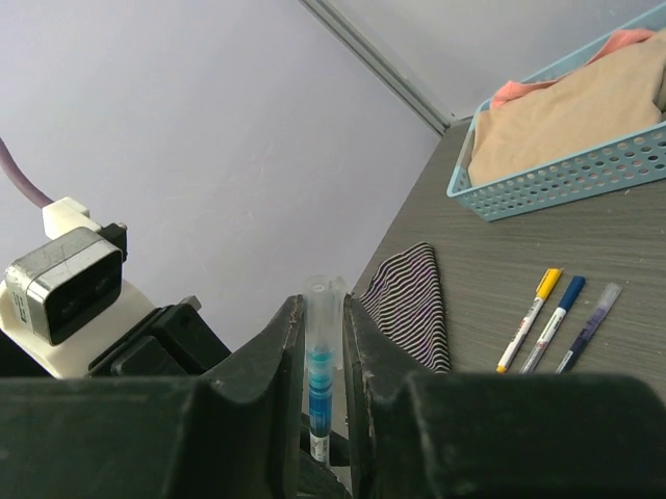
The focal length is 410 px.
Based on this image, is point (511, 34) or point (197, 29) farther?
point (197, 29)

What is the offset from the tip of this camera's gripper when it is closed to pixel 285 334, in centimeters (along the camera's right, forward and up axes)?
(-0.8, -4.5, -0.2)

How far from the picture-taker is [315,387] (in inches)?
6.53

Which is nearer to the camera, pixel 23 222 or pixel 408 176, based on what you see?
pixel 23 222

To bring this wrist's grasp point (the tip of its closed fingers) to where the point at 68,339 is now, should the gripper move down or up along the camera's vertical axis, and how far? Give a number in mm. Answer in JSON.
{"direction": "down", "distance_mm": 22}

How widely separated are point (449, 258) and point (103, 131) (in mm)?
637

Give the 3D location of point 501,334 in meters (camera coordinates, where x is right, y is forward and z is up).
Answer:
(0.214, 0.503, -0.099)

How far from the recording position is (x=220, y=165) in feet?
2.62

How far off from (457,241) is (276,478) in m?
0.65

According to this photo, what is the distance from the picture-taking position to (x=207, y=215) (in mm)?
796

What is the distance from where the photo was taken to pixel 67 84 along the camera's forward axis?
2.265 ft

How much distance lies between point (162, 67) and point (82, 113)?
0.537ft

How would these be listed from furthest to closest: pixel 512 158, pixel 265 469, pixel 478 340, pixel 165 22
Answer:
pixel 165 22, pixel 512 158, pixel 478 340, pixel 265 469

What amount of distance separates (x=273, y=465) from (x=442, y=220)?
71.5 cm

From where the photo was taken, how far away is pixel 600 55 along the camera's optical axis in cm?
52.2

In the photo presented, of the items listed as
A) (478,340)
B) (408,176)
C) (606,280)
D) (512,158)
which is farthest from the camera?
(408,176)

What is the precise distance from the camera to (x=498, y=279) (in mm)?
555

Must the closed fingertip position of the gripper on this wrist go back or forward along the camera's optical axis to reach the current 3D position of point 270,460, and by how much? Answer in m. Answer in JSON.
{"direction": "back", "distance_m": 0.088}

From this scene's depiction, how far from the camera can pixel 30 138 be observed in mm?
678

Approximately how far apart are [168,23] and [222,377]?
846 mm

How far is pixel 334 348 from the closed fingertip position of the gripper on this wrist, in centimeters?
2.0

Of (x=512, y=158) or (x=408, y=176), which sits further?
(x=408, y=176)

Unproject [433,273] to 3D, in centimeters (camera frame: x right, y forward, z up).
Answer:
(16.8, 65.0, -3.1)

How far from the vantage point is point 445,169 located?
832 mm

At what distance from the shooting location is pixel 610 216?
1.544 feet

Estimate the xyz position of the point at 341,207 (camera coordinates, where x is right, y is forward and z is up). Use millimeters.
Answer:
(31, 902, 103)

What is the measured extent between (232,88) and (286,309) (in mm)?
767
